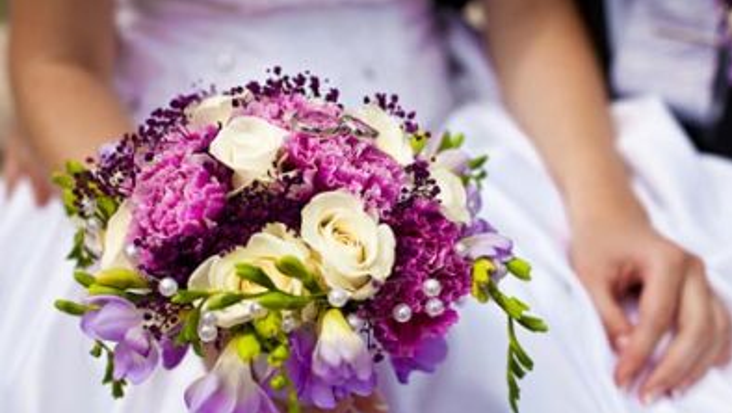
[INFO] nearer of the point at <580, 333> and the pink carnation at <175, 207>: The pink carnation at <175, 207>
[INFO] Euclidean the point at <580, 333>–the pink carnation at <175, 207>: 37.7 centimeters
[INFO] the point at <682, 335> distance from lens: 108.2 centimeters
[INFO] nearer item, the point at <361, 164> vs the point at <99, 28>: The point at <361, 164>
